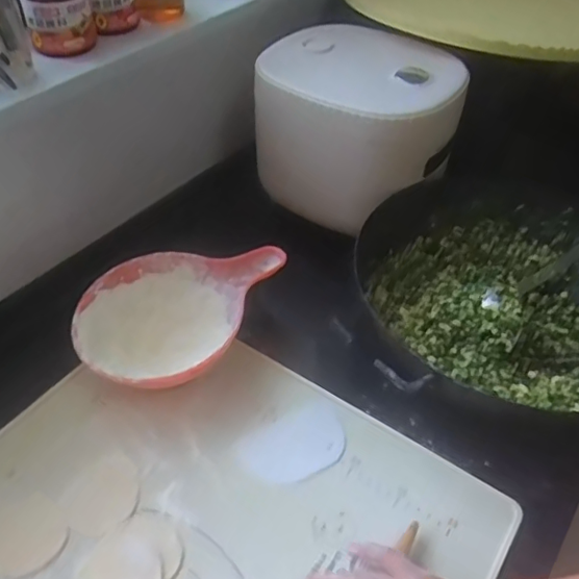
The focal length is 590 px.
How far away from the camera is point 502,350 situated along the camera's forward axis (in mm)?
597

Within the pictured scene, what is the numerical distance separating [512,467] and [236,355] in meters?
0.293

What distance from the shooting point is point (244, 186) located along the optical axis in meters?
0.862

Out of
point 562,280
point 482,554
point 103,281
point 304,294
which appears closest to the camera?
point 482,554

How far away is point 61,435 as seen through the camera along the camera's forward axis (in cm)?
56.2

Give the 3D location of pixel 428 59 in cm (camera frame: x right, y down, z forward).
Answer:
(16.4, -27.0, 69.1)

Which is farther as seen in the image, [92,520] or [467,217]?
[467,217]

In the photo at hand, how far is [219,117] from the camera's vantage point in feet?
2.676

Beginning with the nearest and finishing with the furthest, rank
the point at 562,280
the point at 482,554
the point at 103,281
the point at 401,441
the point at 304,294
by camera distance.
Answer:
the point at 482,554, the point at 401,441, the point at 103,281, the point at 562,280, the point at 304,294

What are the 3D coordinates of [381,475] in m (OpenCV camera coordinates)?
(0.085, 0.172, 0.544)

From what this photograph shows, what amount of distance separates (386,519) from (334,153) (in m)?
0.394

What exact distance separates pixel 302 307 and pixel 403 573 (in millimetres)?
504

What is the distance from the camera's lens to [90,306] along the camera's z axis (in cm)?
61.3

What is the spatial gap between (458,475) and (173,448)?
0.270 metres

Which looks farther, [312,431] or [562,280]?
[562,280]

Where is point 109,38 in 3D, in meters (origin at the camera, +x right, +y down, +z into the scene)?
(-0.209, -0.292, 0.682)

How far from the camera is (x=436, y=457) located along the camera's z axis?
1.826ft

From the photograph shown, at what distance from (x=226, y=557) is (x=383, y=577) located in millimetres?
132

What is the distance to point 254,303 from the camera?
2.998ft

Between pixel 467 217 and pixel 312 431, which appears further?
pixel 467 217

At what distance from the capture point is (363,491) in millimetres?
536

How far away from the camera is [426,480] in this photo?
1.776ft

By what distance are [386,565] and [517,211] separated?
459mm
